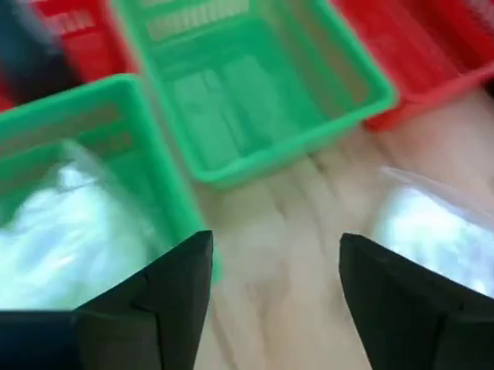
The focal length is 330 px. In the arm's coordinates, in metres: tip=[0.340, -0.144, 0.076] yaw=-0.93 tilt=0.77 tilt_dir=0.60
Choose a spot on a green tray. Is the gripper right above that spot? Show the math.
Green tray: pixel (268, 80)
Spot straight below the gripper: (256, 280)
Error right in the image ≈ 0.008 m
Error up in the image ≈ 0.138 m
Image right, in the arm's axes = (cos(yaw), sin(yaw)) = (cos(-0.93), sin(-0.93)) = (0.598, -0.802)
Image up, in the arm's axes = (-sin(yaw), cos(yaw)) = (0.802, 0.598)
Move = error right × image right + error up × image up = 0.008 × (0.598, -0.802) + 0.138 × (0.802, 0.598) = (0.115, 0.076) m
Target = tip + move = (0.340, -0.144) + (0.115, 0.076) = (0.455, -0.068) m
Length of the move = √(0.115² + 0.076²) = 0.138 m
Lined up (within 0.02 m)? 0.138 ≥ 0.02, so no
